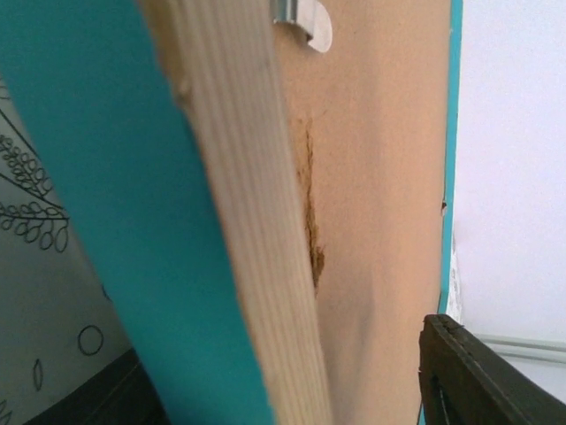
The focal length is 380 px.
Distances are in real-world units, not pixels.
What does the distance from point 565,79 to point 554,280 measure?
12.45 inches

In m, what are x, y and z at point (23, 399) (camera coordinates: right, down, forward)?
(-0.048, 0.035, 0.068)

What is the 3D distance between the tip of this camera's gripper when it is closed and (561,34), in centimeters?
53.6

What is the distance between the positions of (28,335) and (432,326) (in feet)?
0.279

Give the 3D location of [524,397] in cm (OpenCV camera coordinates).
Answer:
(3.8, 2.9, 5.9)

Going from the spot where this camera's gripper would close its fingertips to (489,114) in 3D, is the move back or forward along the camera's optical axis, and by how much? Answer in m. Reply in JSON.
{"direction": "forward", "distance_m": 0.429}

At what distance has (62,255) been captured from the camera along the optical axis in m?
0.075

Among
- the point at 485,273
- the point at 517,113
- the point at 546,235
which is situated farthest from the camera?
the point at 485,273

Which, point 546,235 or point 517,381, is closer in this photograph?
point 517,381

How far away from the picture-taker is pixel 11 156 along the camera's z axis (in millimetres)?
68

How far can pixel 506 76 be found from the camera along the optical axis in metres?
0.493

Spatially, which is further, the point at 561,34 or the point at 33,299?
the point at 561,34

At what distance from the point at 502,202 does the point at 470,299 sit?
0.213m

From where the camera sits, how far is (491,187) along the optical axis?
575 millimetres

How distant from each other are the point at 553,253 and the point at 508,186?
0.436 ft

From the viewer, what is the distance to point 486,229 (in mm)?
614

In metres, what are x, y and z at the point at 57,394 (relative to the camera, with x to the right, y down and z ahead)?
(-0.045, 0.036, 0.073)

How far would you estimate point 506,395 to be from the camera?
0.060 meters

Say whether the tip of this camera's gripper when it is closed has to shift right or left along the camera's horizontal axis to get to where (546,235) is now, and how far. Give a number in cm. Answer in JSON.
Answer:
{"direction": "right", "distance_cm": 39.7}

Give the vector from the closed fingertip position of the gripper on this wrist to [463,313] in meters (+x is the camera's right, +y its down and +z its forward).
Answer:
(0.338, 0.155, 0.615)

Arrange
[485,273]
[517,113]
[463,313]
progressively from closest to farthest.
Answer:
1. [517,113]
2. [485,273]
3. [463,313]

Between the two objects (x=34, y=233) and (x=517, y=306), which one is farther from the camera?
(x=517, y=306)

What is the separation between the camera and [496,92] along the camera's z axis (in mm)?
507

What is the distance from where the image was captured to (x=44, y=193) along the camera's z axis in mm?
73

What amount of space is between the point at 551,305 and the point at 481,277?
11.3 cm

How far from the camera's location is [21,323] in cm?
6.8

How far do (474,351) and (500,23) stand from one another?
522mm
